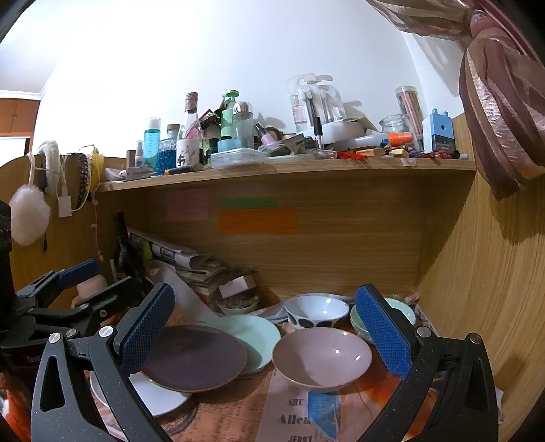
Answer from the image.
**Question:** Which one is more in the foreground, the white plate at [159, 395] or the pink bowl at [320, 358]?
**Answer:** white plate

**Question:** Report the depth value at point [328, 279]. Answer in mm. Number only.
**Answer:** 494

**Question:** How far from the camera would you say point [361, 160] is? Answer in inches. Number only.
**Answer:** 9.7

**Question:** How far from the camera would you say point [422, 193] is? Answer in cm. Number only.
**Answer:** 40.7

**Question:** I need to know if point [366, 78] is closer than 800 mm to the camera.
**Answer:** yes

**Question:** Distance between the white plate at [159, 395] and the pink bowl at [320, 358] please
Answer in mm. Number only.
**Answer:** 279

